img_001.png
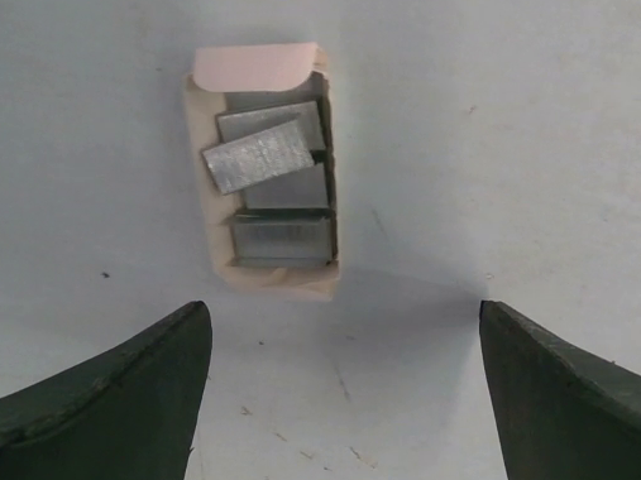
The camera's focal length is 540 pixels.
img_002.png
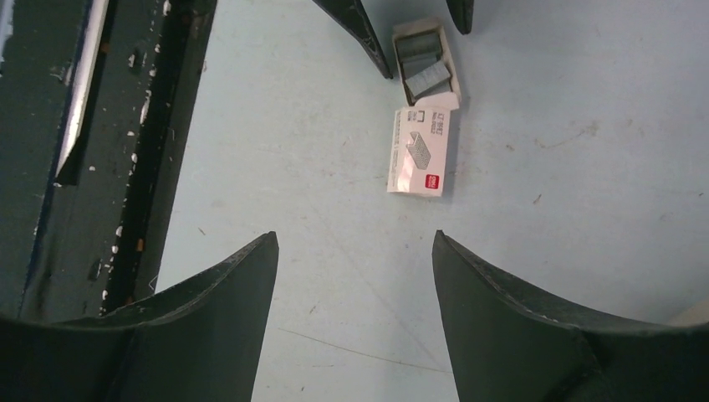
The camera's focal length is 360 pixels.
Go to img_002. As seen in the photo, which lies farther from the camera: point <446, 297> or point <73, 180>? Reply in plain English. The farther one is point <73, 180>.
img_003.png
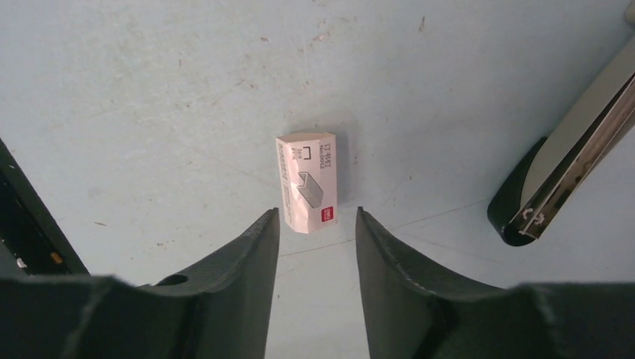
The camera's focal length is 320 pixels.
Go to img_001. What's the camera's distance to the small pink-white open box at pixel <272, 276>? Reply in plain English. The camera is 0.149 m from the small pink-white open box at pixel <272, 276>.
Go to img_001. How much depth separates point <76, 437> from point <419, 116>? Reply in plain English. About 0.057 m further away.
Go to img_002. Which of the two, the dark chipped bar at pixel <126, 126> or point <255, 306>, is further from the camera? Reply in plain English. That's the dark chipped bar at pixel <126, 126>.
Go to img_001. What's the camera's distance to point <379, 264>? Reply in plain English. Around 0.154 m.
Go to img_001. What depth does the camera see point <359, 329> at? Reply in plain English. 0.164 m from the camera.
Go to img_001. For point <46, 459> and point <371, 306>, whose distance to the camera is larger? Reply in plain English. The farther one is point <371, 306>.
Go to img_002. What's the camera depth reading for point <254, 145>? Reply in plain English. Its depth is about 0.251 m.
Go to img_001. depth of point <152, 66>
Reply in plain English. It's roughly 0.145 m from the lens.
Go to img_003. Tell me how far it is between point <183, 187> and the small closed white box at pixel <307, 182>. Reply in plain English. It's about 0.082 m.
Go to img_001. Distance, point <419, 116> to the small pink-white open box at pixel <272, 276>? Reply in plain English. The distance is about 0.057 m.
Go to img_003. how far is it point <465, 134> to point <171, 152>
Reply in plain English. They're about 0.177 m apart.
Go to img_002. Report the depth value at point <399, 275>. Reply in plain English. About 0.238 m from the camera.
